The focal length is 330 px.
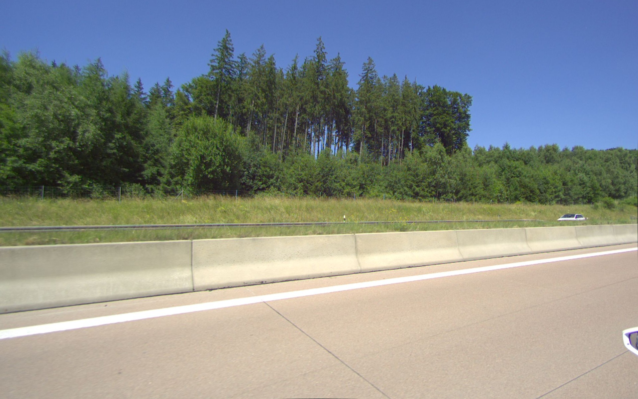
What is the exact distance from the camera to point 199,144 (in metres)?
32.4

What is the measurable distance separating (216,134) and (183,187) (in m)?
6.05

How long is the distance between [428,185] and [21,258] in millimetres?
56897

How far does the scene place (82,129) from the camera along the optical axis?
27.2 meters

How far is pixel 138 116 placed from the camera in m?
36.4

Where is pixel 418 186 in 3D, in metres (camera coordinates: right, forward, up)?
(15.81, 53.46, 2.45)

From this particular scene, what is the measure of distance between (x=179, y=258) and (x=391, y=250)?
4.74m

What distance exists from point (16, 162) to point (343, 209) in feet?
90.7

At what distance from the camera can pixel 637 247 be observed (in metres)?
11.7

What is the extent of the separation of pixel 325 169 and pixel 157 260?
41.3 meters

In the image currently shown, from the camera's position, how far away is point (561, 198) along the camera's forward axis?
7650 cm

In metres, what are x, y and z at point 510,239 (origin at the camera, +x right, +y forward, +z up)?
(6.12, 10.60, -1.17)

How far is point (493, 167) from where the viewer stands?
250 feet

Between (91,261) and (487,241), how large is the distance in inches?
388

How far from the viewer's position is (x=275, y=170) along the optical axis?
41269 millimetres

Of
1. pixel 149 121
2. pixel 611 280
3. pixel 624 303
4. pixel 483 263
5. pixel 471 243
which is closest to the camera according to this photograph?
pixel 624 303

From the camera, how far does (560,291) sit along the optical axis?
5.64m

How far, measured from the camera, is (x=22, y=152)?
2633 cm

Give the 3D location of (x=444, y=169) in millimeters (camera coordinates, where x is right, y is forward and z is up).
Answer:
(20849, 55403, 5225)

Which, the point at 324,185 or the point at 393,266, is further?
the point at 324,185

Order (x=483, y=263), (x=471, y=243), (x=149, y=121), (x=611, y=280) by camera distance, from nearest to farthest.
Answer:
(x=611, y=280) → (x=483, y=263) → (x=471, y=243) → (x=149, y=121)

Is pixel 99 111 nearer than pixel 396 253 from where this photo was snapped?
No

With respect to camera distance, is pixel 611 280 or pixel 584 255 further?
pixel 584 255
